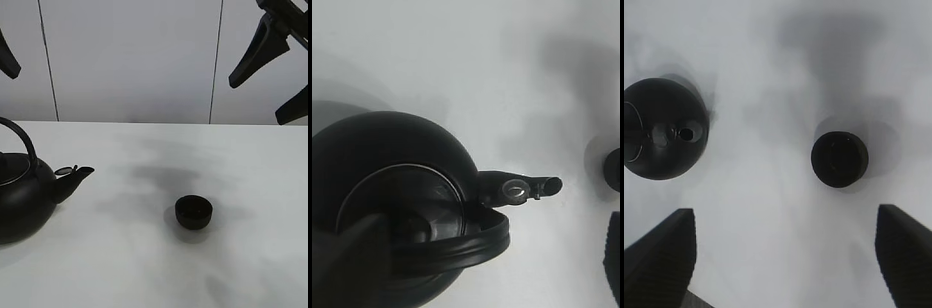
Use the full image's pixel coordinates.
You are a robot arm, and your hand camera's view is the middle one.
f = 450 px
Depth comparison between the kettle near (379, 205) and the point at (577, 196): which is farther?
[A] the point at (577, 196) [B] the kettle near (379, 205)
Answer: [A] the point at (577, 196)
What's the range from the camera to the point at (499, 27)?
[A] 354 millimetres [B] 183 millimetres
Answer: [A] 354 millimetres
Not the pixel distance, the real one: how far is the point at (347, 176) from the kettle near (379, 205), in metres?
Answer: 0.020 metres.
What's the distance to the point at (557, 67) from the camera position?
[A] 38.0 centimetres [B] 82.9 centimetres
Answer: [A] 38.0 centimetres
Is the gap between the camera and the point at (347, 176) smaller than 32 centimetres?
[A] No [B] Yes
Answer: [B] Yes
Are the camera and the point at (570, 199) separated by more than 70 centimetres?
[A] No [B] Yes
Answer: [A] No
